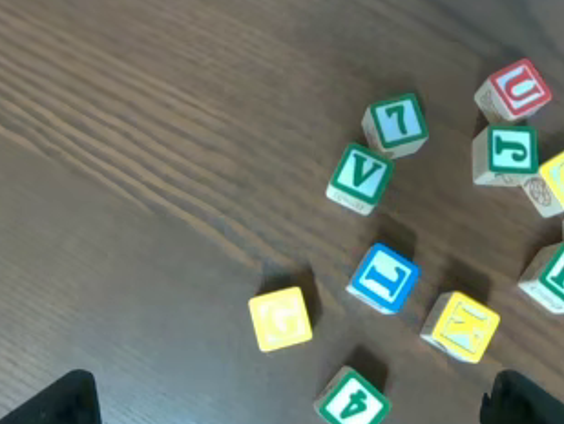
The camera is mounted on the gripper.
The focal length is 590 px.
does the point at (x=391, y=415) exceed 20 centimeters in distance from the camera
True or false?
true
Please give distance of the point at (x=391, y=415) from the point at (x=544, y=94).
approximately 22 centimeters
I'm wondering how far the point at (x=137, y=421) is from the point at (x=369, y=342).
approximately 14 centimeters
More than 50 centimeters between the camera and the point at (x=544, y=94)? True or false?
false
